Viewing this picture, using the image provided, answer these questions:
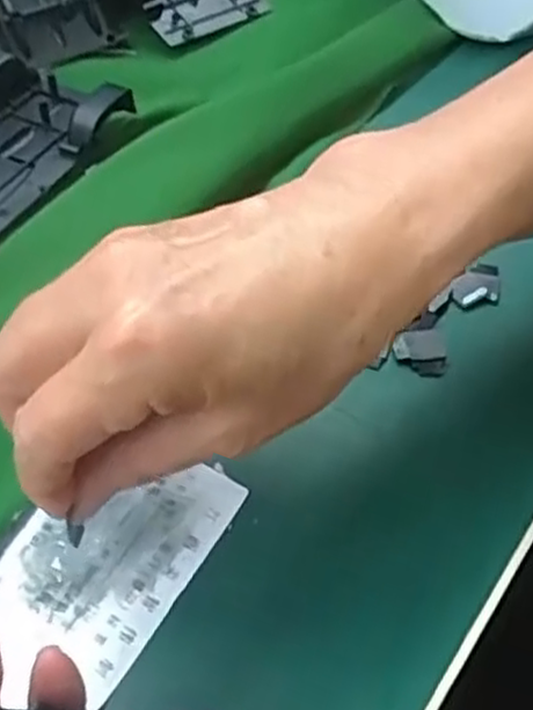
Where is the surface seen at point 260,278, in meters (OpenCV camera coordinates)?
(-0.002, -0.019, 0.198)

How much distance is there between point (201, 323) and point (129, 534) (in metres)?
0.10

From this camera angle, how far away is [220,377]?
0.637ft

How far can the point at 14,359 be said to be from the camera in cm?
21.0

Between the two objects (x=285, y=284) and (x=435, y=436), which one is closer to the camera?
(x=285, y=284)

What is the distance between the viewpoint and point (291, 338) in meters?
0.20

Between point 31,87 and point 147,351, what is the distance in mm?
251

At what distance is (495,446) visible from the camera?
0.30 meters

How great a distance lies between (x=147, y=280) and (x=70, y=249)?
0.446 ft

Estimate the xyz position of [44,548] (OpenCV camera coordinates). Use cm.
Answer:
(-7.3, 6.4, 26.1)

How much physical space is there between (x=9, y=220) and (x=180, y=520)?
14.6 cm

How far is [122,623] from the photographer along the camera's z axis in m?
0.25

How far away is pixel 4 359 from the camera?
0.21 m

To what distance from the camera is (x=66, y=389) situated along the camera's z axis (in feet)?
0.64

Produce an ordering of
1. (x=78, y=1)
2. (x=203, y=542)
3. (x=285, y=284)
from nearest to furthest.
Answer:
(x=285, y=284) < (x=203, y=542) < (x=78, y=1)

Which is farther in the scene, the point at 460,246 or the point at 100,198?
the point at 100,198

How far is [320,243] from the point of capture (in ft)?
0.67

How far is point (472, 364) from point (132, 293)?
16.2 cm

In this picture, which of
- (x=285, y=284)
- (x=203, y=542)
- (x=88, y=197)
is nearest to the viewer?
(x=285, y=284)

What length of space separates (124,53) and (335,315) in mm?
274

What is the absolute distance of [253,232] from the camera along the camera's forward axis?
0.21 meters

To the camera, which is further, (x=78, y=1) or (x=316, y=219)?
(x=78, y=1)

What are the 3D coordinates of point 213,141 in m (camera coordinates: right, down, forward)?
(-0.024, -0.096, 0.357)
